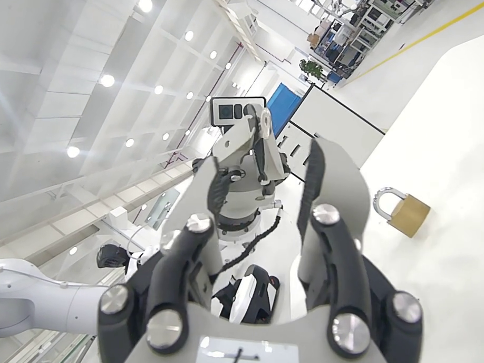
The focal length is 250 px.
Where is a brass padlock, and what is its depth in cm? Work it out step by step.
Position in the image: (409, 213)
Opposite edges: (389, 223), (408, 194)
Size in the image = sqrt((408 - 389)**2 + (223 - 194)**2) = 35 px
Real size ~ 4.1 cm
Depth = focal length * real size / size in the image = 250 * 4.1 / 35 = 29.3 cm
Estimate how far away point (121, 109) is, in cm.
430.5
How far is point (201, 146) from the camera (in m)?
6.355
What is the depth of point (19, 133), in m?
3.067
